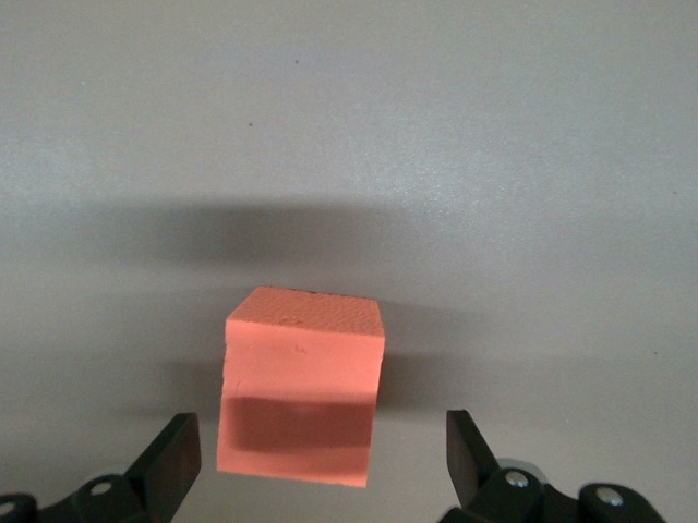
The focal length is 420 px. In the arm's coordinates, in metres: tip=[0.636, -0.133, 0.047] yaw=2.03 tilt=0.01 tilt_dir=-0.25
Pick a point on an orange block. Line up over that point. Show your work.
Orange block: at (303, 354)
Going straight down, the gripper lands at: (323, 416)
Error right in the image ≈ -0.007 m
Error up in the image ≈ 0.027 m
Image right, in the arm's axes = (cos(yaw), sin(yaw)) = (cos(2.03), sin(2.03)) = (-0.443, 0.896)
Image up, in the arm's axes = (-sin(yaw), cos(yaw)) = (-0.896, -0.443)
Move = error right * image right + error up * image up = -0.007 * (-0.443, 0.896) + 0.027 * (-0.896, -0.443) = (-0.021, -0.018) m
Goal = tip + move = (0.636, -0.133) + (-0.021, -0.018) = (0.615, -0.151) m
Distance to move = sqrt((-0.021)^2 + (-0.018)^2) = 0.028 m
Already lined up (within 0.02 m)? 0.028 >= 0.02, so no
